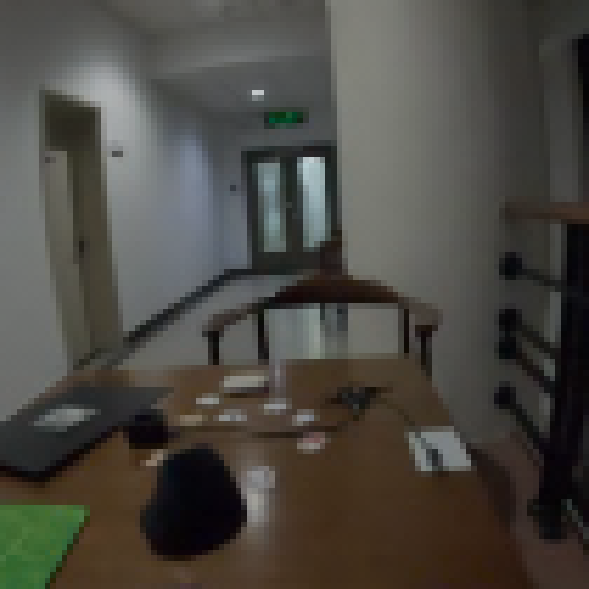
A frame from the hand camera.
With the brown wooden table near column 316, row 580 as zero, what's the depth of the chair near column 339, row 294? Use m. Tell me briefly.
My estimate is 1.2 metres.

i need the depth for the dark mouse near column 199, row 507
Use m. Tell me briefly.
Estimated at 0.4 metres.

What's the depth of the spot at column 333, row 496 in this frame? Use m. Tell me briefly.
I'd estimate 0.4 metres.

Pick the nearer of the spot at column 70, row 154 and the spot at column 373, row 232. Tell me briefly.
It looks like the spot at column 373, row 232 is nearer.

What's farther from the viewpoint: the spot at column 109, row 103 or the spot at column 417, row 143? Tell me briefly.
My answer is the spot at column 109, row 103.

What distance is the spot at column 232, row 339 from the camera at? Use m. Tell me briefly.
Somewhere near 4.1 metres.

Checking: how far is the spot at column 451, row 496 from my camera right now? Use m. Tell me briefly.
Roughly 0.4 metres from the viewpoint.

